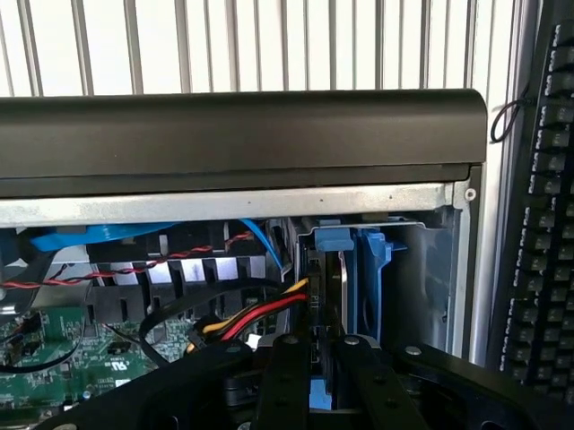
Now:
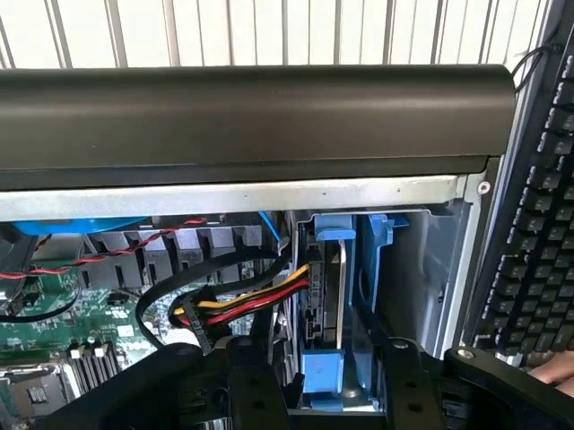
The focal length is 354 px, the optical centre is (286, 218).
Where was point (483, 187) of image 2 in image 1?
[470, 194]
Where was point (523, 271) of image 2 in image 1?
[534, 315]
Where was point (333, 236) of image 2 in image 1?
[332, 247]
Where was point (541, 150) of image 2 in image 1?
[532, 191]
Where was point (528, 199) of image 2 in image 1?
[528, 239]
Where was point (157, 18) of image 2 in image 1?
[174, 83]
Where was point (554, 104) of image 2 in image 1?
[537, 149]
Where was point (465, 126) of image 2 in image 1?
[446, 137]
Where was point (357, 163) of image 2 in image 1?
[351, 171]
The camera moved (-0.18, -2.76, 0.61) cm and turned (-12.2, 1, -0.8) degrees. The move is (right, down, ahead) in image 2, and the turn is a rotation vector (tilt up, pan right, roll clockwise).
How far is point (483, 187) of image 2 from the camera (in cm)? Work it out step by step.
Same point in image 1: (470, 194)
Lens distortion: small
With the camera's turn undone = (470, 194) rotated by (12.2, -1, 0.8) degrees = (470, 119)
Shift in y = 119 − 187 = -68 px
Pixels from centre = 119 − 218 = -99 px
Depth = (focal length × move down − pixels from centre × move ahead) ÷ shift = (354 × (-2.76) − (-99) × 0.61) ÷ (-68) = (-977.04 − (-60.39)) ÷ (-68) = -916.65 ÷ (-68) = 13.5 cm
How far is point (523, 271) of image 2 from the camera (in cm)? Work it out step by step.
Same point in image 1: (534, 315)
Lens distortion: small
With the camera's turn undone = (534, 315) rotated by (12.2, -1, 0.8) degrees = (516, 240)
Shift in y = 240 − 271 = -31 px
Pixels from centre = 240 − 218 = 22 px
Depth = (focal length × move down − pixels from centre × move ahead) ÷ shift = (354 × (-2.76) − 22 × 0.61) ÷ (-31) = (-977.04 − 13.42) ÷ (-31) = -990.46 ÷ (-31) = 32.0 cm
